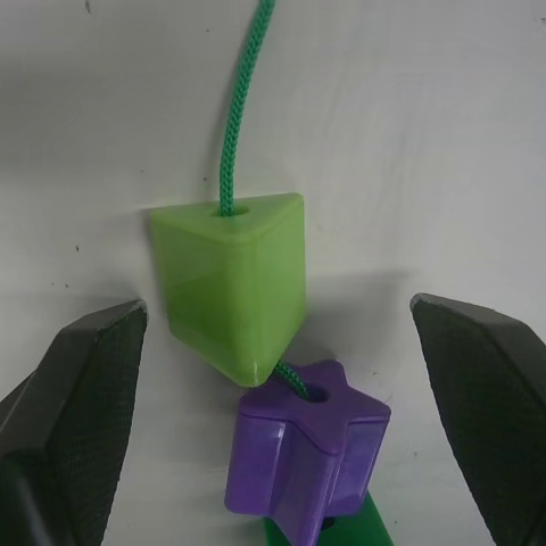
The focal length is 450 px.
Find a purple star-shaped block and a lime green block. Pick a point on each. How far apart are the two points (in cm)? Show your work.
Purple star-shaped block: at (314, 449), depth ≈ 9.2 cm
Lime green block: at (234, 279), depth ≈ 8.0 cm
Difference in the image plane ≈ 3.9 cm
Depth difference = 9.2 - 8.0 = 1.2 cm
Total distance = √(difference in the image plane² + depth difference²) = √(3.9² + 1.2²) = 4.1 cm
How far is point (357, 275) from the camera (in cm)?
11.0
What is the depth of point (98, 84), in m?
0.086
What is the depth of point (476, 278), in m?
0.114
